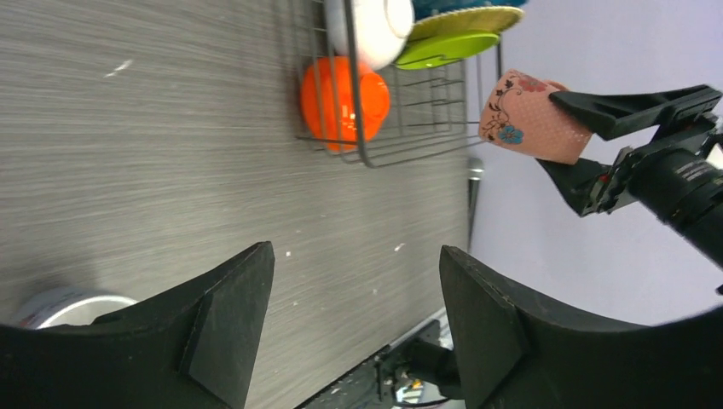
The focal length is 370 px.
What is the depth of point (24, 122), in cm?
24.5
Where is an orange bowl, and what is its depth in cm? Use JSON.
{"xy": [332, 129], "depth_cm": 40.2}
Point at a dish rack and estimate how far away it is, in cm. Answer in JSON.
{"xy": [423, 132], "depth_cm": 66.0}
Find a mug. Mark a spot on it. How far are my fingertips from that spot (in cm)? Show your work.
Where the fingertips would meet: at (353, 251), depth ≈ 14.9 cm
Mug: at (525, 125), depth ≈ 37.8 cm
Forward = object depth − fingertip depth = 37.8 − 14.9 = 22.9 cm
Right of the fingertips ≈ 17.2 cm
Down from the fingertips ≈ -10.1 cm
Straight-line distance = √(forward² + right² + down²) = √(22.9² + 17.2² + (-10.1)²) = 30.4 cm
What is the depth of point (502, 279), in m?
0.101
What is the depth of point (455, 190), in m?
0.775
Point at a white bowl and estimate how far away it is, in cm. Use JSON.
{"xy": [383, 16], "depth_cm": 41.4}
